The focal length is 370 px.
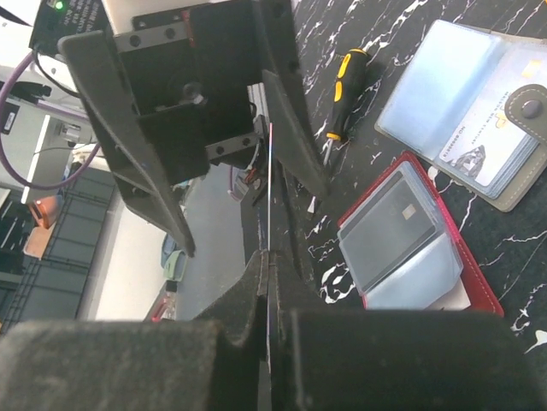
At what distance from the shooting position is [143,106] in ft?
0.716

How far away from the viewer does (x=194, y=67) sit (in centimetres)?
21.9

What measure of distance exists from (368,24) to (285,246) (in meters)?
0.295

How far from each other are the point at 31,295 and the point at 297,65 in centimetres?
250.6

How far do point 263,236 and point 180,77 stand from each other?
36.0 centimetres

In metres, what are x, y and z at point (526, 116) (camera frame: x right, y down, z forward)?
(0.133, -0.047, 0.192)

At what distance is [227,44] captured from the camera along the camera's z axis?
21.7 centimetres

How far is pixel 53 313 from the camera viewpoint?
2.155 meters

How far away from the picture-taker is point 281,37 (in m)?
0.212

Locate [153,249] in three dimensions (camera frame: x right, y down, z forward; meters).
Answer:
(-0.868, 0.318, 2.674)

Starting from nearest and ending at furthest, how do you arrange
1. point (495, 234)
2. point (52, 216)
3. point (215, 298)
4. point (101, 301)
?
point (495, 234) → point (215, 298) → point (101, 301) → point (52, 216)

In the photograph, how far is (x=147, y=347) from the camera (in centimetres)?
3.2

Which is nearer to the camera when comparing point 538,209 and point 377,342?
point 377,342

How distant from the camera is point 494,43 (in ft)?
0.859

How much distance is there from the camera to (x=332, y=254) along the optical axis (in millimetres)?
385

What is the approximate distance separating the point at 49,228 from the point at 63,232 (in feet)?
0.313

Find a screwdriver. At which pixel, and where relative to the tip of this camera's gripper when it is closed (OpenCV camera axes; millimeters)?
[346,81], offset (89, -158, 268)

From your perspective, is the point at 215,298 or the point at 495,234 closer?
the point at 495,234
